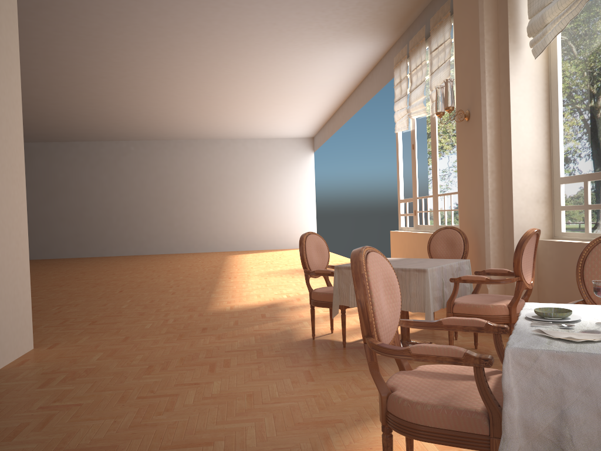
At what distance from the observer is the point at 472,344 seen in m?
4.15

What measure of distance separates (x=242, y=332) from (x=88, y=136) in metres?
14.2

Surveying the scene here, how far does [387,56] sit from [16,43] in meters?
6.54

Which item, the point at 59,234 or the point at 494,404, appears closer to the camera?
the point at 494,404

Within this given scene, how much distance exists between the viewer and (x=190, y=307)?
648 centimetres

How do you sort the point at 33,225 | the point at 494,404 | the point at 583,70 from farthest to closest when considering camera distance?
1. the point at 33,225
2. the point at 583,70
3. the point at 494,404

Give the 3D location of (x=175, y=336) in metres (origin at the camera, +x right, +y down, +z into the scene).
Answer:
(-1.16, 0.97, 4.82)

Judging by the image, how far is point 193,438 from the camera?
2.53m

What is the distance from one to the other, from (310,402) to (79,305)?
5.00m

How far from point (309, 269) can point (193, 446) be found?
2270mm

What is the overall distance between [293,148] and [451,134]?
12628mm

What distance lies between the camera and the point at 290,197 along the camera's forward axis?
18813 mm

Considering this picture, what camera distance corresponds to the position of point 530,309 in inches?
76.1

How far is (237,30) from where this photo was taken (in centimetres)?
807

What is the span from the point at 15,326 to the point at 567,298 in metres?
4.38

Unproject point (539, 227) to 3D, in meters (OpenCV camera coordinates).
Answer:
(2.03, -0.04, 4.42)

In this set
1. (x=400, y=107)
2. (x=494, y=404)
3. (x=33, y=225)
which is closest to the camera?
(x=494, y=404)

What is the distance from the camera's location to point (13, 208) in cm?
426

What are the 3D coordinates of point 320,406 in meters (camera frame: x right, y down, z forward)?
(0.11, 0.97, 2.89)

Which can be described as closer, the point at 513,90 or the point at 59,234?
the point at 513,90

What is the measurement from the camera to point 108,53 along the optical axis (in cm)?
892

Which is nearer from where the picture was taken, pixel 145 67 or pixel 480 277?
pixel 480 277

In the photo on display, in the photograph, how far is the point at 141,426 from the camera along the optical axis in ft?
8.88
